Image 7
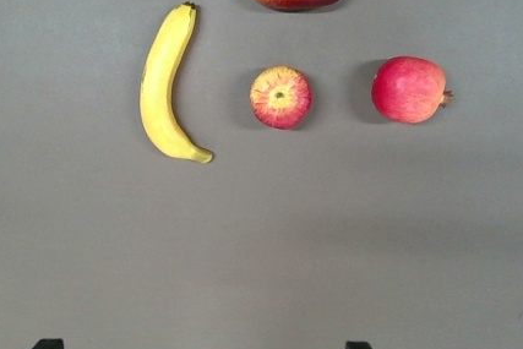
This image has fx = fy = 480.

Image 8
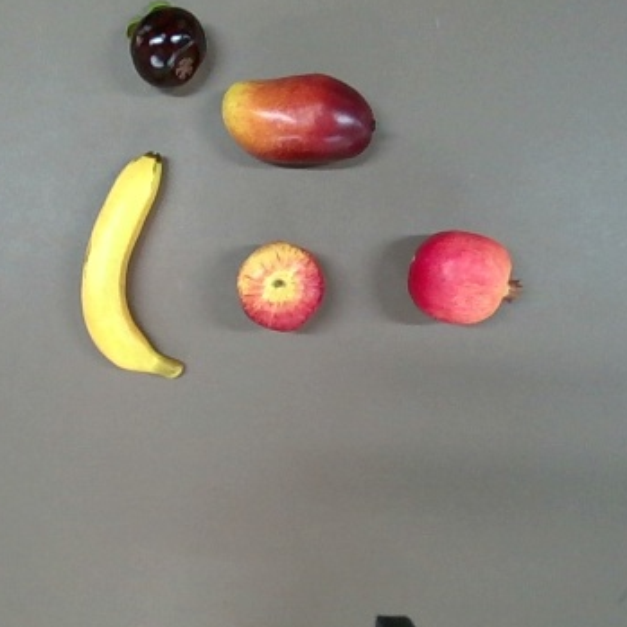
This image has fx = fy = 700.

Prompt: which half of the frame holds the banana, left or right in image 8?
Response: left

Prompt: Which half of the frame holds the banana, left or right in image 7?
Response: left

